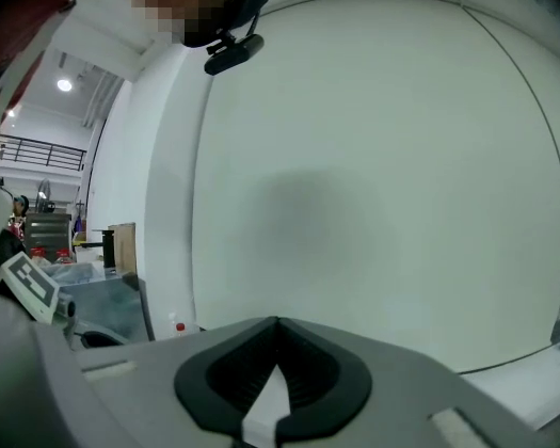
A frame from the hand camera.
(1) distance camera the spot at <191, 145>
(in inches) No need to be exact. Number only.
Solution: 27
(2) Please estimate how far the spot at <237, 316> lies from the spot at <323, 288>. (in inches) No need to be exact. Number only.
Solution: 14
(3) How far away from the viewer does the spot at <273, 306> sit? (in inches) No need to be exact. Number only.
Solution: 19
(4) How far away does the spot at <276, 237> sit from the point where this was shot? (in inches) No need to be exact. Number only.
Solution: 20
